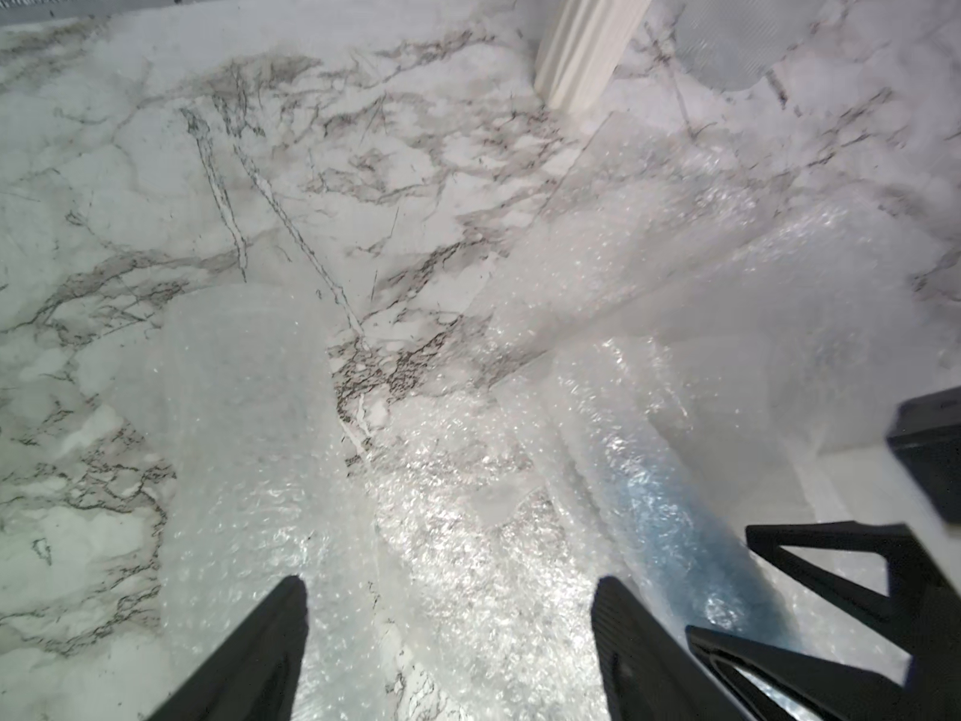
> The bubble wrap at pixel (268, 515) sits on which side of the fingers, left or right?
left
> How much reach is still needed along the approach axis to get level with the bubble wrap at pixel (268, 515)?
7.0 cm
